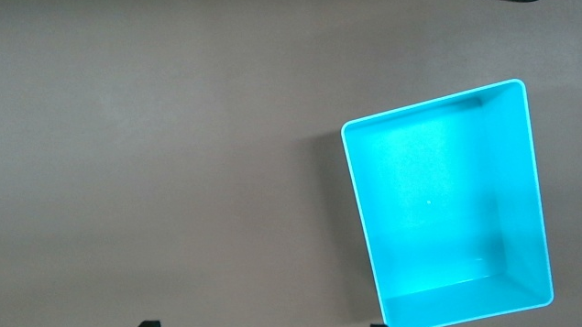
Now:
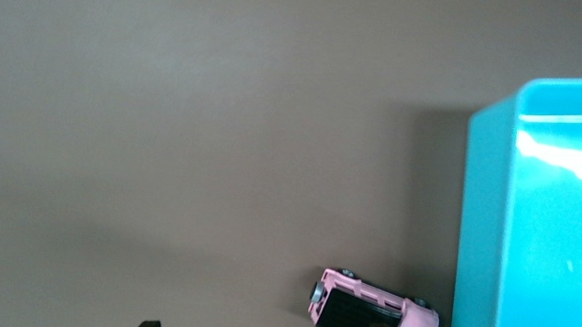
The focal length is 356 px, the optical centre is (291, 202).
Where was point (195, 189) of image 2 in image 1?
[207, 233]
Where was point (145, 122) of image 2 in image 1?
[166, 206]
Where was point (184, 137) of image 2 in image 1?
[191, 207]
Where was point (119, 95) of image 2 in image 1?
[146, 196]
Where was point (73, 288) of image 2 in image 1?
[159, 313]
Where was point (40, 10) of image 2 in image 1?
[87, 164]
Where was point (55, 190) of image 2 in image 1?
[129, 261]
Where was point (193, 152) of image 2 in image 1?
[199, 213]
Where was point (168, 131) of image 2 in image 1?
[181, 206]
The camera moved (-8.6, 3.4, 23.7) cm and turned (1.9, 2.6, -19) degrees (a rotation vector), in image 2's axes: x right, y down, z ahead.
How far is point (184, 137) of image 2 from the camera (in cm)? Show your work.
In image 1: (191, 207)
Lens distortion: small
Without the rotation = (191, 207) rotated by (-1.9, -2.6, 19) degrees = (176, 183)
Parallax in y = 183 - 137 = 46 px
Pixels from centre = 183 - 202 = -19 px
Depth = (focal length * move down - pixels from centre * move ahead) / parallax = (356 * 3.4 - (-19) * 23.7) / 46 = (1210.4 - (-450.3)) / 46 = 1660.7 / 46 = 36.1 cm
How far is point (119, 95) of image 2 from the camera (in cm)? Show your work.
In image 1: (146, 196)
Lens distortion: small
Without the rotation = (146, 196) rotated by (-1.9, -2.6, 19) degrees = (136, 157)
Parallax in y = 157 - 95 = 62 px
Pixels from centre = 157 - 202 = -45 px
Depth = (focal length * move down - pixels from centre * move ahead) / parallax = (356 * 3.4 - (-45) * 23.7) / 62 = (1210.4 - (-1066.5)) / 62 = 2276.9 / 62 = 36.7 cm
